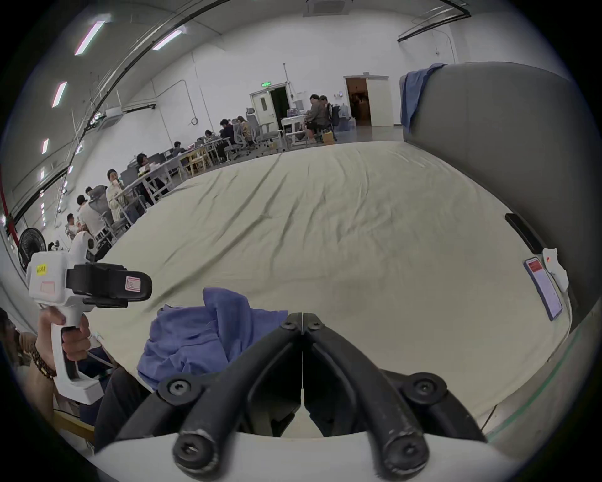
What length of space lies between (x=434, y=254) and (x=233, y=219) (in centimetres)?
55.4

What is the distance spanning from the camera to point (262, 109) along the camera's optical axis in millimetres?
5457

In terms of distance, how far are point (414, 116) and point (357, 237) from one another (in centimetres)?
101.1

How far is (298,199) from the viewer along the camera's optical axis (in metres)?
0.552

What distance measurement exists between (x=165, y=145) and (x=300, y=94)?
6618mm

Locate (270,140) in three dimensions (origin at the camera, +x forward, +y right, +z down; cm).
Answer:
(363.7, -69.8, -230.0)

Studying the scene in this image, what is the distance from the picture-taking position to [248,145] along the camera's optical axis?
177.99 inches

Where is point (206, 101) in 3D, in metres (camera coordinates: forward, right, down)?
(5.056, -3.795, -5.643)

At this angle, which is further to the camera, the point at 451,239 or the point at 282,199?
the point at 282,199

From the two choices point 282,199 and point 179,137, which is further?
point 179,137

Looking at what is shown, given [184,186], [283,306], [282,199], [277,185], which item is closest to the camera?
[283,306]

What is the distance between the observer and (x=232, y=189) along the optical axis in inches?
30.83

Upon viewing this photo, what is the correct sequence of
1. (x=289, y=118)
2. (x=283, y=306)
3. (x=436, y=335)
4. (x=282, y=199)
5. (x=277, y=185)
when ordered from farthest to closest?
(x=289, y=118)
(x=277, y=185)
(x=282, y=199)
(x=283, y=306)
(x=436, y=335)

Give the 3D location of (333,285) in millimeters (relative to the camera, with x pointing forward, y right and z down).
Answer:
(293, 55, 74)

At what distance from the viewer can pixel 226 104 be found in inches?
206.06

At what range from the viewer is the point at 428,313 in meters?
0.210

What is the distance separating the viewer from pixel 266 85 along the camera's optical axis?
4.814 meters

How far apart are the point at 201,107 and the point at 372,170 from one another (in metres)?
8.185

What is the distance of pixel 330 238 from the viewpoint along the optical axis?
38.4 centimetres

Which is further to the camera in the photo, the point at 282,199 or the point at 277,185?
the point at 277,185

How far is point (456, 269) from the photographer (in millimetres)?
246

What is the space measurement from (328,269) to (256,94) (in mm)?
7489

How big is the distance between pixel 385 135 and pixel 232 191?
5.028 metres
